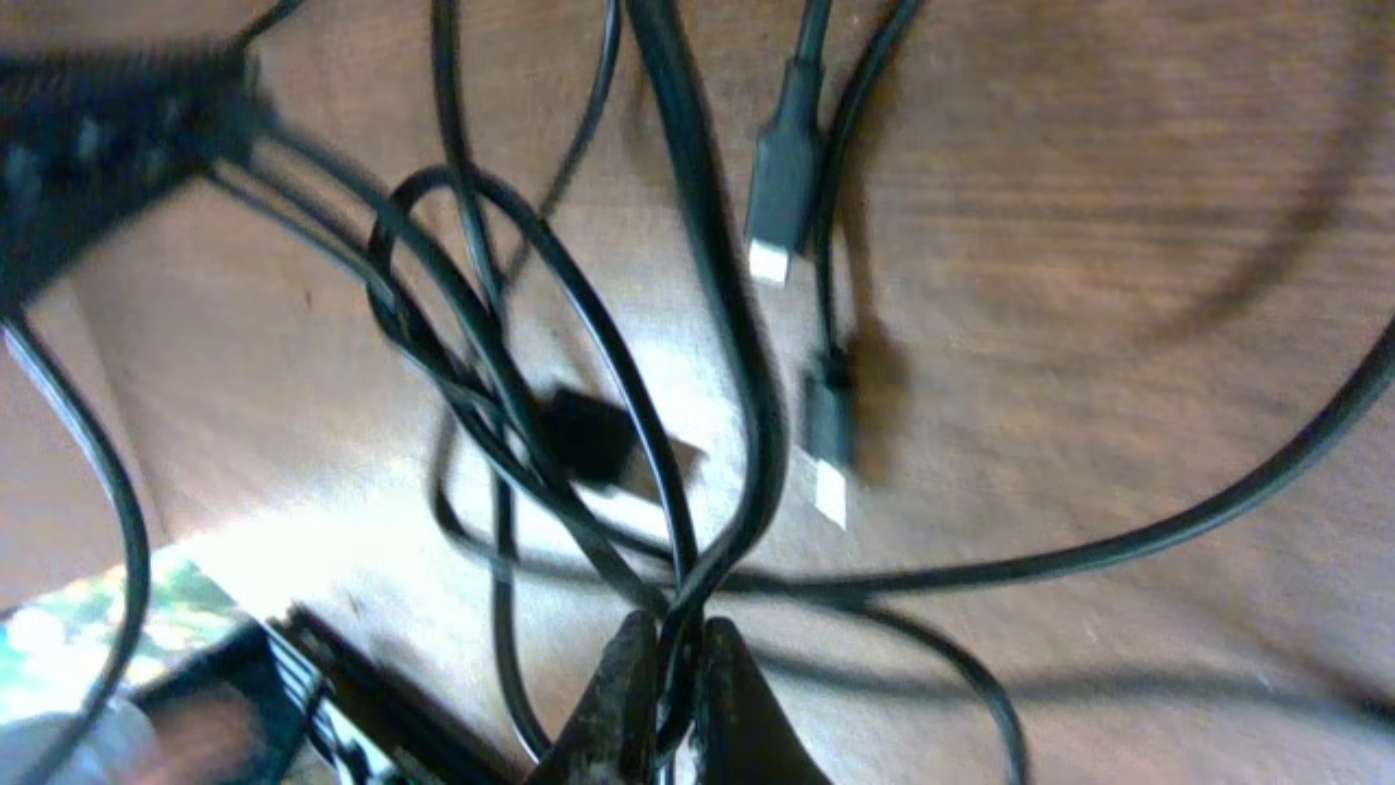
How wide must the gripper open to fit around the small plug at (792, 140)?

approximately 1.2 cm

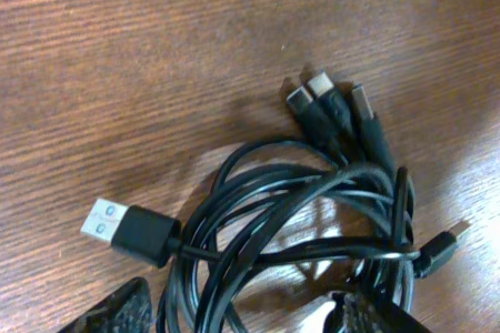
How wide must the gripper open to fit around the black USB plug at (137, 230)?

approximately 1.4 cm

